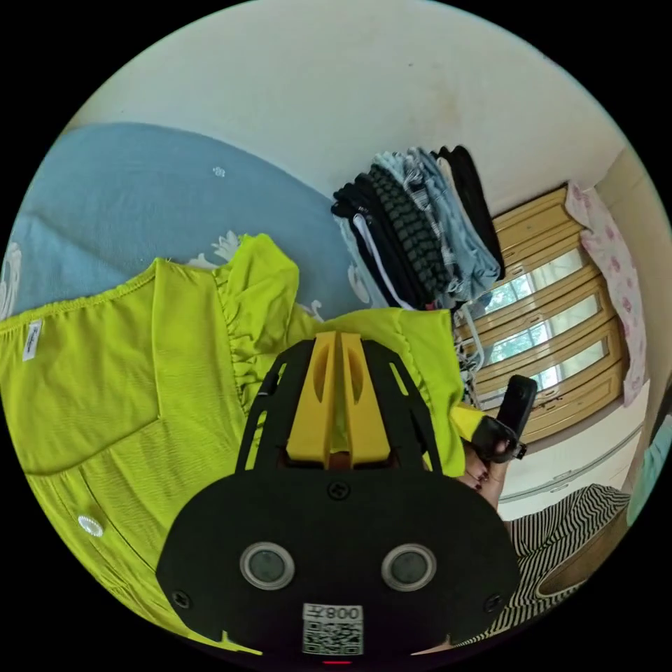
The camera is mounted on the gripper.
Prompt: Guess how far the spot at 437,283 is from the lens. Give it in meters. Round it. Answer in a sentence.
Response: The distance from the camera to the spot at 437,283 is 0.48 meters.

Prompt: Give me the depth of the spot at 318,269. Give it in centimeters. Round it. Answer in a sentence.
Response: The spot at 318,269 has a depth from the camera of 39 centimeters.

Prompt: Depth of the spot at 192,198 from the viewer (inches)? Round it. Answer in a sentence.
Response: From the viewpoint of this photo, the spot at 192,198 is 7 inches away.

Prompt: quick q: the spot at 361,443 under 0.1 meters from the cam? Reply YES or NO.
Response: YES.

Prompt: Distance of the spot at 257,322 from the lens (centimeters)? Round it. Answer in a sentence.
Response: From the lens, the spot at 257,322 is about 20 centimeters away.

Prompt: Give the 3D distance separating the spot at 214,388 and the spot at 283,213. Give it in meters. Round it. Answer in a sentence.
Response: The 3D distance between the spot at 214,388 and the spot at 283,213 comes to 0.38 meters.

